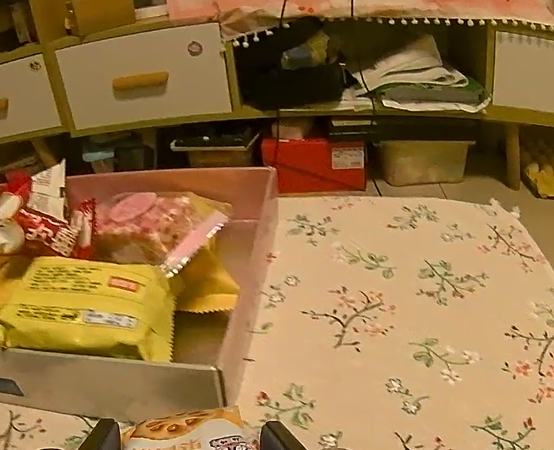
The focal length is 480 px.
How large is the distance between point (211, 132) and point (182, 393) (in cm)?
90.7

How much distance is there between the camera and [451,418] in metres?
0.211

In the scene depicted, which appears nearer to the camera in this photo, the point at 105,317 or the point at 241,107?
the point at 105,317

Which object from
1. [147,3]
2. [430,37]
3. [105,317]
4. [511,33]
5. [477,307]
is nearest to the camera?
[105,317]

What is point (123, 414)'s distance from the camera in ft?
0.690

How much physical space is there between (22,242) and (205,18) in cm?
78.7

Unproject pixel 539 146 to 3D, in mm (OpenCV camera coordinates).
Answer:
(668, -222, 1101)

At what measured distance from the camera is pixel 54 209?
0.324 metres

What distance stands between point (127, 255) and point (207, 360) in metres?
0.071

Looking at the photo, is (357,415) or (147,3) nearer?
(357,415)

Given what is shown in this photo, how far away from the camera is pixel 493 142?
1137 millimetres

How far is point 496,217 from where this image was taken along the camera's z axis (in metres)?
0.368

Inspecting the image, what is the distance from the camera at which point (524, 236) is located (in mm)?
343

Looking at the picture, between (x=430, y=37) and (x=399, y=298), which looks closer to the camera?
(x=399, y=298)

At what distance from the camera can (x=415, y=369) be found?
0.784ft

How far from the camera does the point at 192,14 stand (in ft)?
2.959

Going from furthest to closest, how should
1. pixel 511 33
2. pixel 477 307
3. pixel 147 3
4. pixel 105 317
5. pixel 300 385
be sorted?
pixel 147 3 → pixel 511 33 → pixel 477 307 → pixel 300 385 → pixel 105 317

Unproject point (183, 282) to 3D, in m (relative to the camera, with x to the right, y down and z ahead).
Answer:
(-0.050, 0.030, 0.257)

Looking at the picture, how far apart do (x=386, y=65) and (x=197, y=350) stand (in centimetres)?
86.2

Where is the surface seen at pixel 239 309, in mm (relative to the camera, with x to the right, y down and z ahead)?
(-17, 39, 224)

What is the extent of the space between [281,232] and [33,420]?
0.214m

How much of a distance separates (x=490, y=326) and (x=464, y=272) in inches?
2.09

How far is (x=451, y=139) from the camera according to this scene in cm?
102.1
